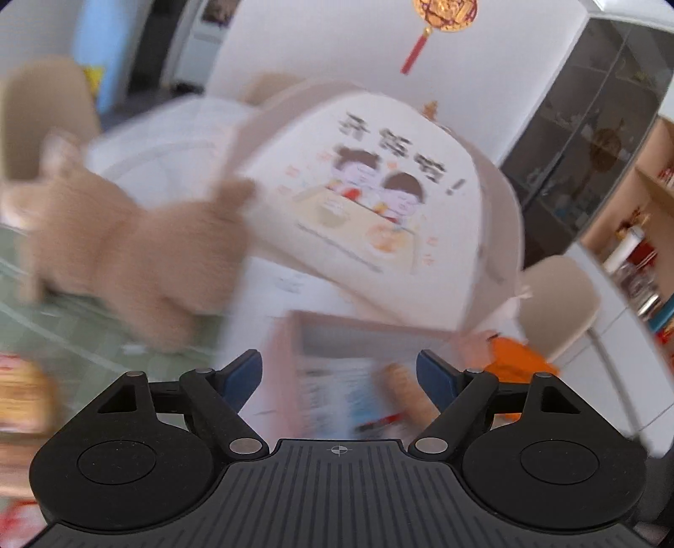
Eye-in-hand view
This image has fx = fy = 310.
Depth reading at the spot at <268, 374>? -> ~258 millimeters
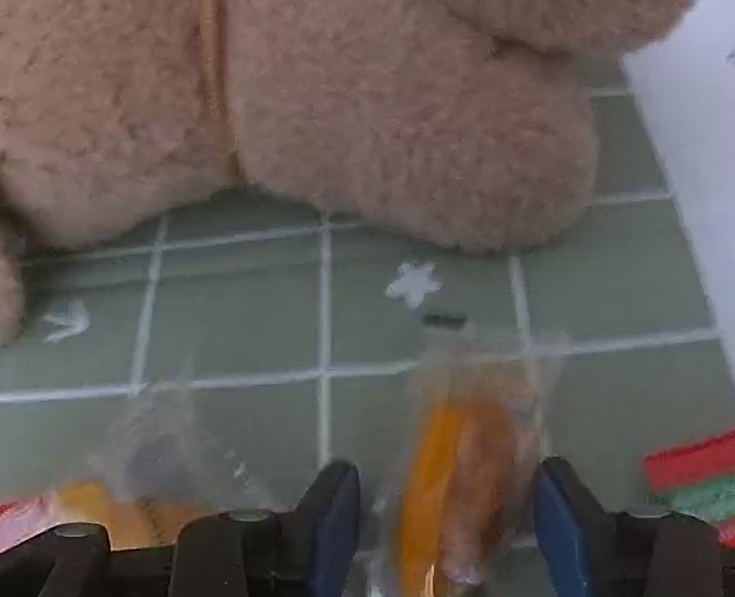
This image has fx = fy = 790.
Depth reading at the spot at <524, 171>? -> ~181 millimeters
